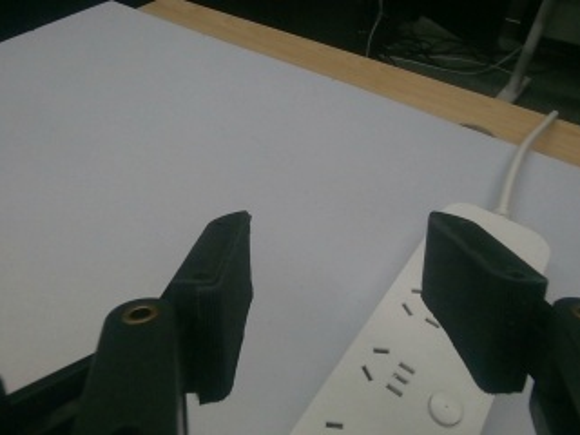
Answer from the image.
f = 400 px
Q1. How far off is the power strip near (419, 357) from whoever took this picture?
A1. Approximately 19.0 centimeters.

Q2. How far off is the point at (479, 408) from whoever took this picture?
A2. Approximately 17.5 centimeters.

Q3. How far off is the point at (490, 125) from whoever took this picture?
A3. Approximately 38.8 centimeters.

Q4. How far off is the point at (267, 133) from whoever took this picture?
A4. Approximately 36.0 centimeters.

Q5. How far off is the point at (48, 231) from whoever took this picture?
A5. Approximately 29.2 centimeters.

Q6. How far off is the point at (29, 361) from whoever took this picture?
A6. Approximately 22.7 centimeters.

